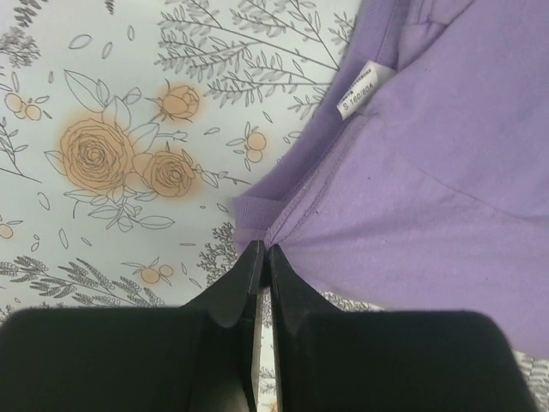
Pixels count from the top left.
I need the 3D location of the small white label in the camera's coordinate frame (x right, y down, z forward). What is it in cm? (5.3, -6.7, 16.6)
